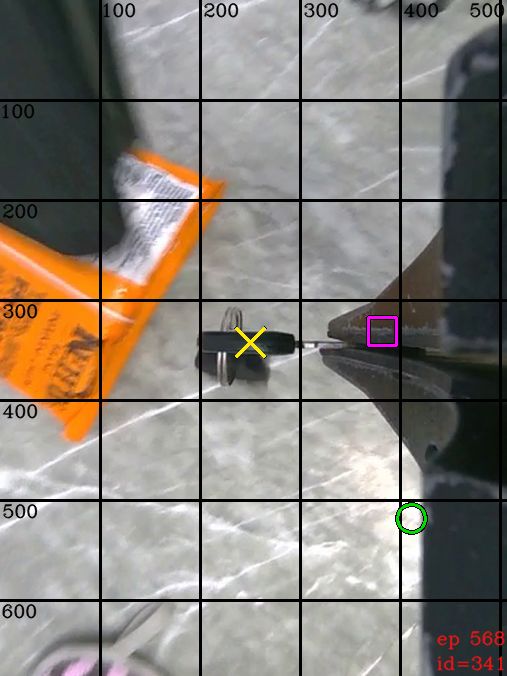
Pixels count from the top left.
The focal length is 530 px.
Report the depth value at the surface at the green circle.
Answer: In camera coordinates, the surface at the green circle has a depth of 29.9 cm.
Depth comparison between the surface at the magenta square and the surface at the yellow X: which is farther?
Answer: Of the surface at the magenta square and the surface at the yellow X, the more distant from the viewpoint is the surface at the yellow X.
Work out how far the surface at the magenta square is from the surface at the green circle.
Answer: From the surface at the magenta square to the surface at the green circle it is 23.4 cm.
